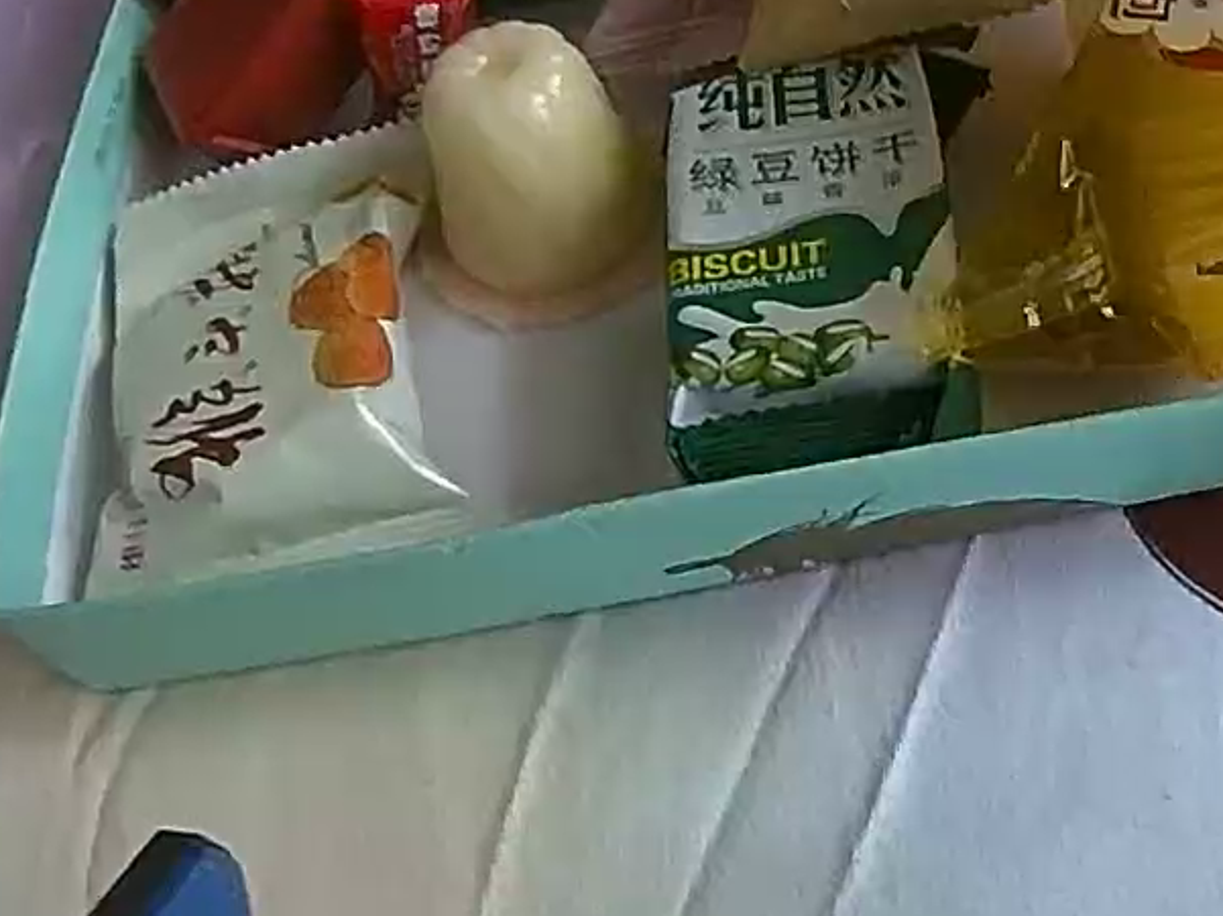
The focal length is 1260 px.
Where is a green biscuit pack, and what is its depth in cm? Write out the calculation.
Location: (792, 261)
Edge pixels: (666, 281), (953, 249)
Span in pixels = sqrt((953 - 666)^2 + (281 - 249)^2) = 289 px
Real span: about 4.0 cm
Depth = focal length * real span / span in pixels = 1260 * 4.0 / 289 = 17.4 cm
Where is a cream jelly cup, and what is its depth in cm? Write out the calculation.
Location: (523, 161)
Edge pixels: (427, 182), (653, 155)
Span in pixels = sqrt((653 - 427)^2 + (182 - 155)^2) = 228 px
Real span: about 3.6 cm
Depth = focal length * real span / span in pixels = 1260 * 3.6 / 228 = 19.9 cm
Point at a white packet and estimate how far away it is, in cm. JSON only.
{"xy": [253, 377], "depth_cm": 18.1}
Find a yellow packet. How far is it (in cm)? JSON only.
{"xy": [1215, 169], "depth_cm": 14.2}
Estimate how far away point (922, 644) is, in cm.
16.8
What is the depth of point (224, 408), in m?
0.178
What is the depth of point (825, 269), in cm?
16.9
